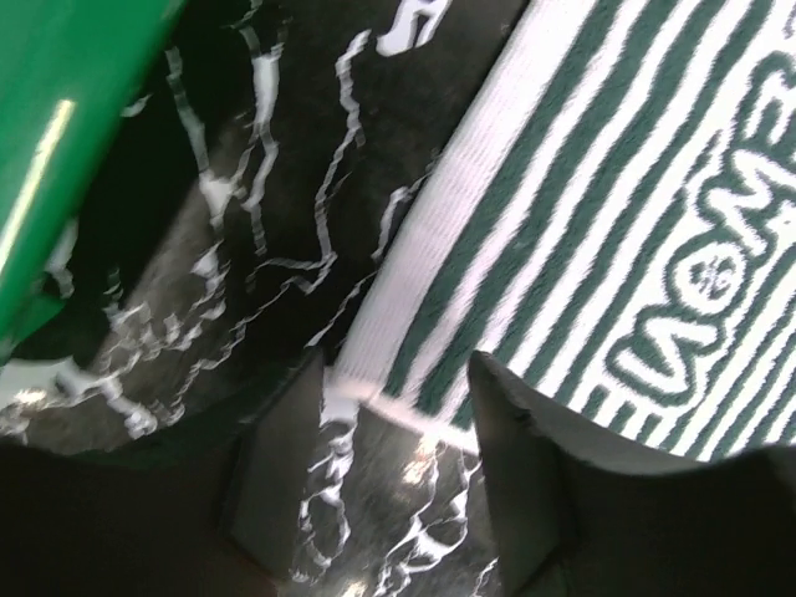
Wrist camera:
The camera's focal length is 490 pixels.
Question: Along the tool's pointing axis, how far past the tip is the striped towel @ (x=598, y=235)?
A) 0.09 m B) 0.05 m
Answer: B

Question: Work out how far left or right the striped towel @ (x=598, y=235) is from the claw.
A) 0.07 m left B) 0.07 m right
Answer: B

